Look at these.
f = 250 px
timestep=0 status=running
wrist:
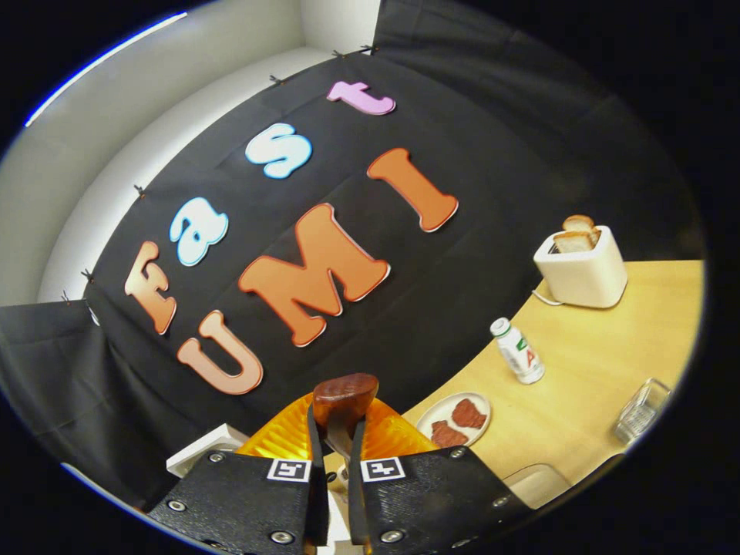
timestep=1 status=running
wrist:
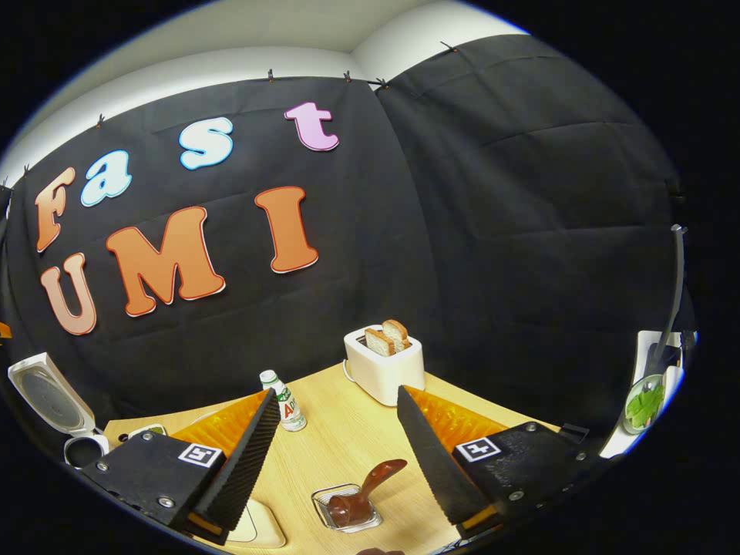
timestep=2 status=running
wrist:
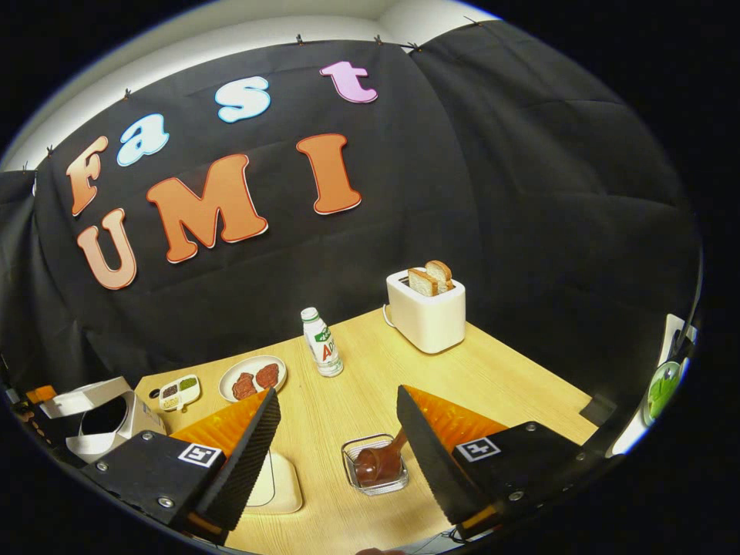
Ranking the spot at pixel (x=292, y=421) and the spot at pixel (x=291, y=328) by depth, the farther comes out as the spot at pixel (x=291, y=328).
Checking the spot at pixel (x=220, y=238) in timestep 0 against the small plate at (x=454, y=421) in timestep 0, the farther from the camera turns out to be the spot at pixel (x=220, y=238) in timestep 0.
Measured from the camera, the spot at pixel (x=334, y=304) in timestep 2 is 86 cm away.
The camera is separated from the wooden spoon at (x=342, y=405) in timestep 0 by 10 cm.
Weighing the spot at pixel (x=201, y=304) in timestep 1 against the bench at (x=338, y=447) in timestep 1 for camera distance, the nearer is the bench at (x=338, y=447) in timestep 1.
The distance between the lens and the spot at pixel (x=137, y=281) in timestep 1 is 51 cm.
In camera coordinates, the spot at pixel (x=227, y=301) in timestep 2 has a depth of 73 cm.
